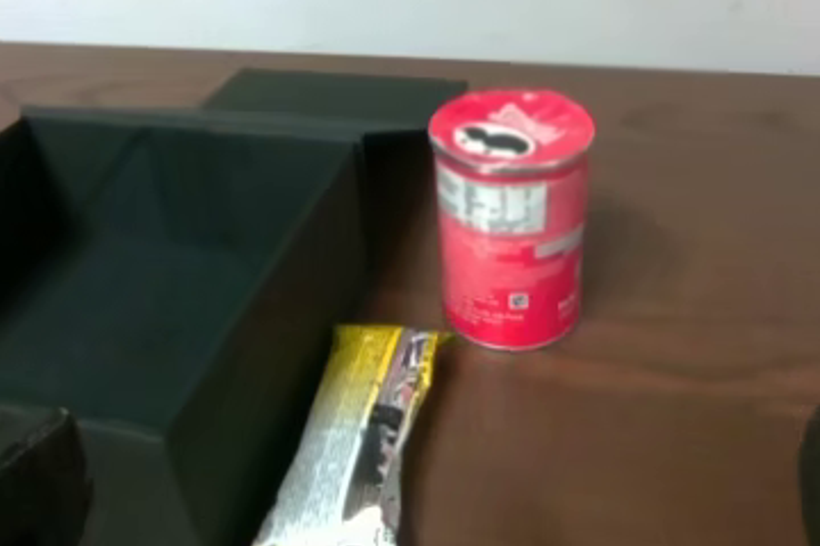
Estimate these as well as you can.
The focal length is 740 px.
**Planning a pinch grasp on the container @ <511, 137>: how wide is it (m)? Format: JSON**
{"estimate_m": 0.062}

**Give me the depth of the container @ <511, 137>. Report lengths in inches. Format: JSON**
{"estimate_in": 12.3}

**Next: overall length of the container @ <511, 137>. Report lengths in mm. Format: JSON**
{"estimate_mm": 118}

